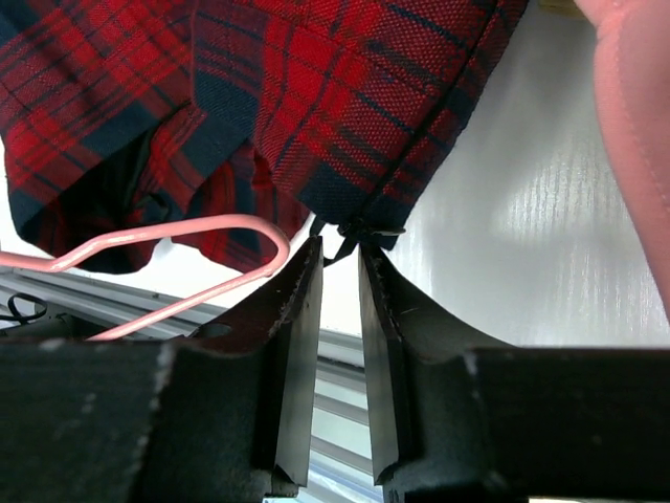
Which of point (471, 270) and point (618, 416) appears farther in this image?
point (471, 270)

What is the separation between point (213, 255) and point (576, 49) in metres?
0.231

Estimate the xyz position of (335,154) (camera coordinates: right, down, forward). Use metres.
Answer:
(0.001, -0.026, 0.114)

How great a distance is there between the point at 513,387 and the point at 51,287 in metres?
0.529

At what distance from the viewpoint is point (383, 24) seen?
101mm

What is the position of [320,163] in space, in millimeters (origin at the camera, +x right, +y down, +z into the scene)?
(-4, -23, 116)

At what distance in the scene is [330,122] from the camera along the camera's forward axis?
113mm

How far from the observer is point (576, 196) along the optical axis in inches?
6.87

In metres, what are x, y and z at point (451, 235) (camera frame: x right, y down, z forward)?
(0.060, -0.006, 0.207)

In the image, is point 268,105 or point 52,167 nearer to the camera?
point 268,105

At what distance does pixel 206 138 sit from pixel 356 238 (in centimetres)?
15.2

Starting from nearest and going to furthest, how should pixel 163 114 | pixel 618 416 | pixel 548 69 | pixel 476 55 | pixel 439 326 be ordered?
pixel 618 416 < pixel 439 326 < pixel 476 55 < pixel 548 69 < pixel 163 114

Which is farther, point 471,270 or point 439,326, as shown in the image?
point 471,270

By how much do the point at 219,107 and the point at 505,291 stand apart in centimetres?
14.8

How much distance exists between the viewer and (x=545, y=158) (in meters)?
0.181

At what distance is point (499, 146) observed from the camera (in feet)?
0.631

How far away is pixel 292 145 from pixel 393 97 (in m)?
0.032

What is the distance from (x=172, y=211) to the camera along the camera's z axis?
277 millimetres

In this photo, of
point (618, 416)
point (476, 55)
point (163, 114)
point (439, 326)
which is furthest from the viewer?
point (163, 114)

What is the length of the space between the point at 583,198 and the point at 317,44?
5.16 inches

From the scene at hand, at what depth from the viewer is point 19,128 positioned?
8.77 inches

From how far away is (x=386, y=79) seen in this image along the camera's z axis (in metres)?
0.104

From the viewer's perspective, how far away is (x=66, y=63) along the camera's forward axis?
222 mm
